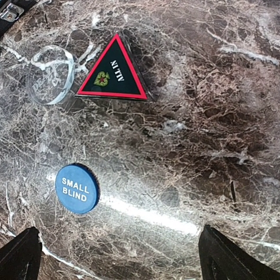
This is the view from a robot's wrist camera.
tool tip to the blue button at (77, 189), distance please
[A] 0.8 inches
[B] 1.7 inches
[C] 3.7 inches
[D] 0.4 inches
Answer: C
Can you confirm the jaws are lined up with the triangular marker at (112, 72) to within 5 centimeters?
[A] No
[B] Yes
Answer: A
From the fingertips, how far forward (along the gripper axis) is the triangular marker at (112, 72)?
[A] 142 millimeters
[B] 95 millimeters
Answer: B
